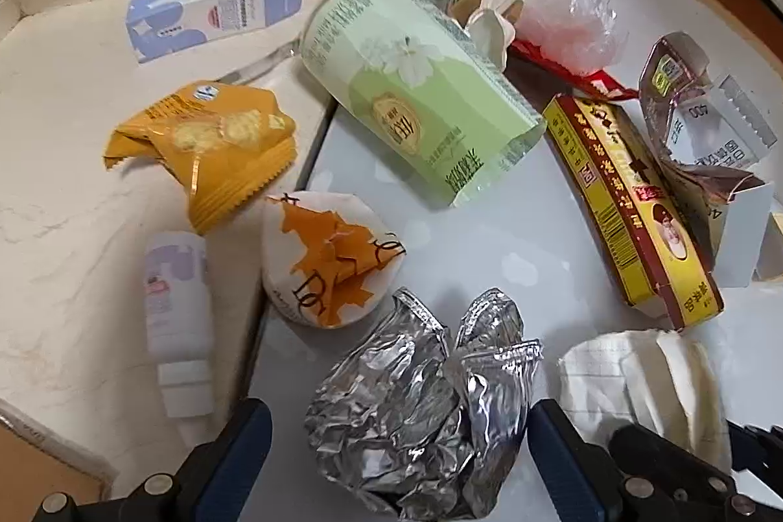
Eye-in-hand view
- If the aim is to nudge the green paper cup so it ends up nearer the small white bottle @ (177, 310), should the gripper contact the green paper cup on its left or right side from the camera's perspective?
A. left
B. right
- B
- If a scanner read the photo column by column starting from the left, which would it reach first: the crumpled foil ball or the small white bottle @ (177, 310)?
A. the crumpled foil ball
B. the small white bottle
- B
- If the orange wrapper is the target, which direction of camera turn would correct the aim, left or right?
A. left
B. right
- A
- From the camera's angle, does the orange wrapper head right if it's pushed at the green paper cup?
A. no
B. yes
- B
